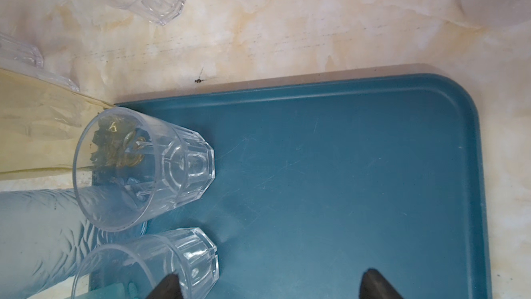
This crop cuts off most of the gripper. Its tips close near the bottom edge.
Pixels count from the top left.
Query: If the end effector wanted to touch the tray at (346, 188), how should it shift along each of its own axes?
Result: right: 6.2 centimeters, down: 5.2 centimeters, forward: 12.5 centimeters
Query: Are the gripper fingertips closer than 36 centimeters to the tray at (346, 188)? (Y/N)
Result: Y
